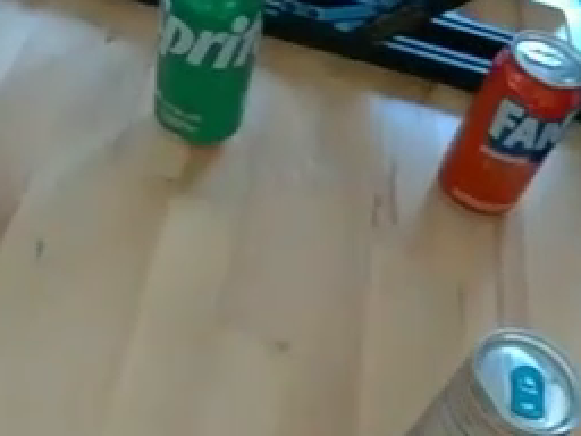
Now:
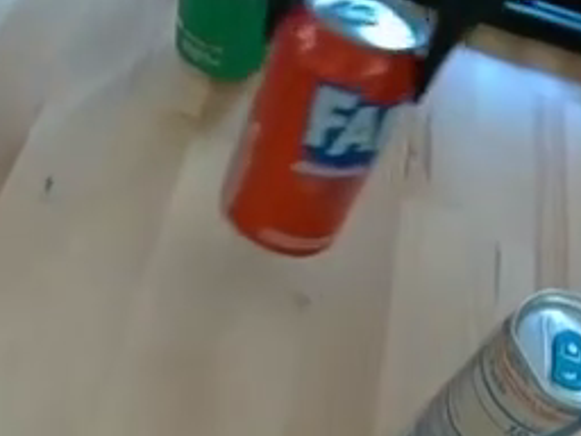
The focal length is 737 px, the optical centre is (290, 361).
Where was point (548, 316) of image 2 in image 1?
[506, 353]
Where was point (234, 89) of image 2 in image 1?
[210, 152]
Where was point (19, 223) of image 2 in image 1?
[13, 284]
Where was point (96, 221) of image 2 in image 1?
[86, 279]
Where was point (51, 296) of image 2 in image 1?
[46, 351]
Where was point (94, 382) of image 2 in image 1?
[90, 430]
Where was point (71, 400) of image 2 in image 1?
out of view
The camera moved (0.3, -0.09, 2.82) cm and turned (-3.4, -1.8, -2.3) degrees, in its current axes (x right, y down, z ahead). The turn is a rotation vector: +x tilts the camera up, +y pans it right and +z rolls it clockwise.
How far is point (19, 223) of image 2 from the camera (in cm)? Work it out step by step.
Match in image 1: (13, 284)
Lens distortion: small
Without the rotation = (13, 284) rotated by (3.4, 1.8, 2.3) degrees = (41, 230)
Shift in x = 41 - 19 = 22 px
Pixels from centre = 41 - 290 = -249 px
Depth = (focal length * move right - pixels from centre * move ahead) / shift = (737 * 0.3 - (-249) * 2.82) / 22 = (221.1 - (-702.18)) / 22 = 923.28 / 22 = 42.0 cm
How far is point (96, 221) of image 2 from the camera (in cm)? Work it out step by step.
Match in image 1: (86, 279)
Lens distortion: small
Without the rotation = (86, 279) rotated by (3.4, 1.8, 2.3) degrees = (113, 228)
Shift in x = 113 - 96 = 17 px
Pixels from centre = 113 - 290 = -177 px
Depth = (focal length * move right - pixels from centre * move ahead) / shift = (737 * 0.3 - (-177) * 2.82) / 17 = (221.1 - (-499.14)) / 17 = 720.24 / 17 = 42.4 cm
